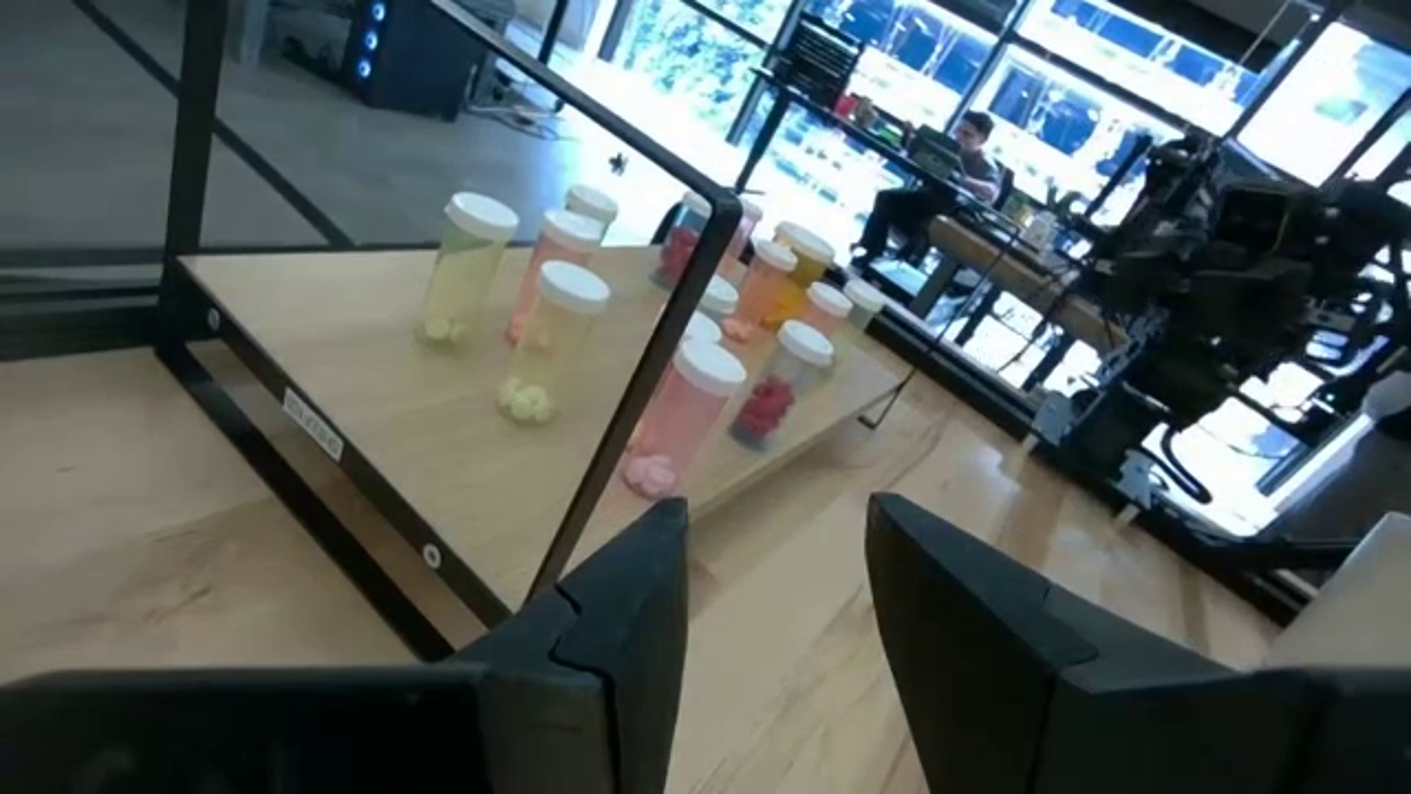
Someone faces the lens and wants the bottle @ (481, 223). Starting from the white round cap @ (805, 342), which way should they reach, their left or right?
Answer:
right
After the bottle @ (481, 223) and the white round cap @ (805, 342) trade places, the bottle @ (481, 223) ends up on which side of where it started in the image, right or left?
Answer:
right
